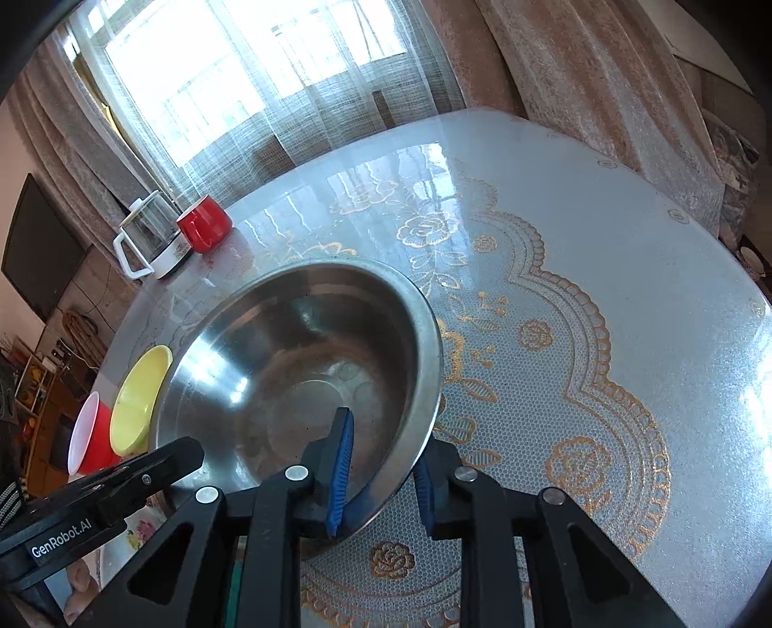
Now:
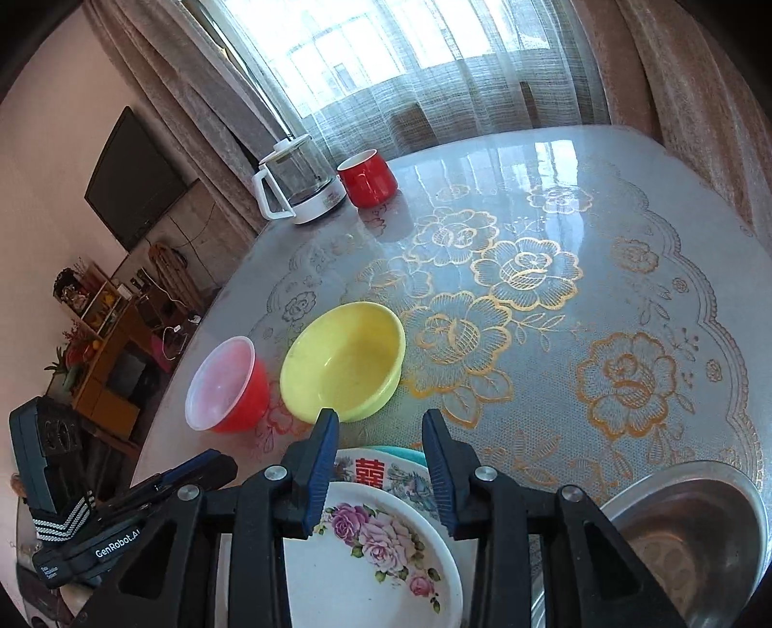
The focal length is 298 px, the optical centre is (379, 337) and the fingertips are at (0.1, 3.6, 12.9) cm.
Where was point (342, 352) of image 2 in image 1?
[157, 396]
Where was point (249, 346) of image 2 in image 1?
[97, 399]
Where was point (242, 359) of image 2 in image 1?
[92, 411]
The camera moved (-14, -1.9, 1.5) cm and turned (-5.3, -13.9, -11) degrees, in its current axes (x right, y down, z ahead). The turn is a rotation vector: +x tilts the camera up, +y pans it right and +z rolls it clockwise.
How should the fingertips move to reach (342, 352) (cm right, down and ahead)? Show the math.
In image 1: (157, 396)
Lens distortion: too large to triangulate
Estimated depth ≈ 28.8 cm
Right of the camera = (x − centre x) × depth ÷ focal length = (342 − 379) × 28.8 ÷ 298 = -3.6 cm
Down from the camera = (y − centre y) × depth ÷ focal length = (352 − 337) × 28.8 ÷ 298 = 1.4 cm
Offset = (right, down, depth) − fingertips = (-3.6, 1.4, 28.8) − (0.1, 3.6, 12.9) = (-3.7, -2.2, 15.9) cm
Is that point where the fingertips would close? no
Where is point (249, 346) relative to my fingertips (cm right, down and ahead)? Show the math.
In image 1: (97, 399)
Lens distortion: too large to triangulate
Estimated depth ≈ 29.1 cm
Right of the camera ≈ -13.6 cm
Down from the camera ≈ 0.9 cm
Offset = (right, down, depth) − fingertips = (-13.6, 0.9, 29.1) − (0.1, 3.6, 12.9) = (-13.7, -2.7, 16.2) cm
Is that point where the fingertips would close? no
